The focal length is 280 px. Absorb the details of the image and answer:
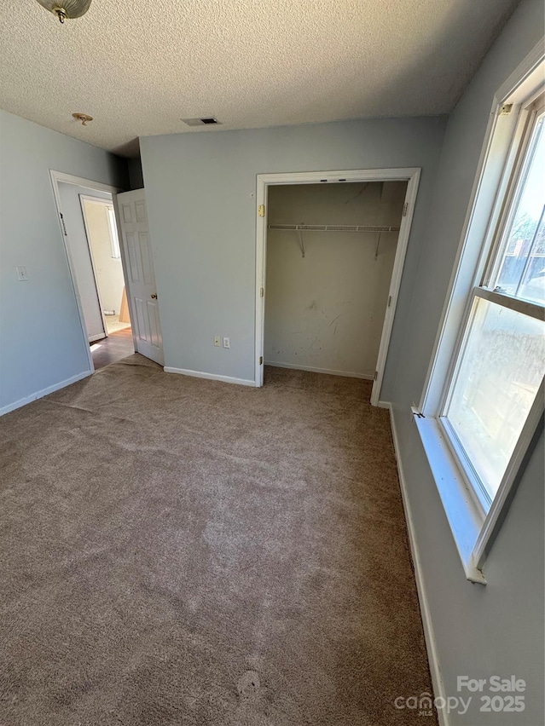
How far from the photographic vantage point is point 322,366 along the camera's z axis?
11.8 feet

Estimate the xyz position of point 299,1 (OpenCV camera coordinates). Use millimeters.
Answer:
(113, -1492, 1151)

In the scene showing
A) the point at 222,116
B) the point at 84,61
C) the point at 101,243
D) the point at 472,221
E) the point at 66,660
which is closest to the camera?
the point at 66,660

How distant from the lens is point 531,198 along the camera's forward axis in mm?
1080

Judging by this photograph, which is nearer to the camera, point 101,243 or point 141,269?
point 141,269

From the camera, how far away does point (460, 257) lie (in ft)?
4.46

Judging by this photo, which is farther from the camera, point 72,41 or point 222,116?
point 222,116

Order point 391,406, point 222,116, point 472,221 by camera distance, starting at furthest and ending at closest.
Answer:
point 391,406, point 222,116, point 472,221

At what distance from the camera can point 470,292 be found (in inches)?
53.6

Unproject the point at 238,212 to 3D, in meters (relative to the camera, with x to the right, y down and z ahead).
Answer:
(-0.32, -1.40, 2.59)

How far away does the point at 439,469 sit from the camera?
4.11 ft

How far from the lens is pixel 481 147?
4.20 ft

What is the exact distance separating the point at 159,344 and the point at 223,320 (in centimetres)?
114

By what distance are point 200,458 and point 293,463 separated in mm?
683

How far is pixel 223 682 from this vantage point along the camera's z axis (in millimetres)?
987

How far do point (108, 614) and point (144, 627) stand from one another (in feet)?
0.56

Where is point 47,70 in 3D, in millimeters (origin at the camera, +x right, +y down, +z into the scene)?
(-1345, -1749, 1666)

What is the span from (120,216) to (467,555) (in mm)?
4227

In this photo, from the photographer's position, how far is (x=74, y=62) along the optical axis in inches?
62.6

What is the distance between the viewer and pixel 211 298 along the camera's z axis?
2.95m

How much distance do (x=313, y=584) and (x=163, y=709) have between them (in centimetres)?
67

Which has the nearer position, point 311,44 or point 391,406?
point 311,44

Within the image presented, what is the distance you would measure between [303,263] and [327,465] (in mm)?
2301
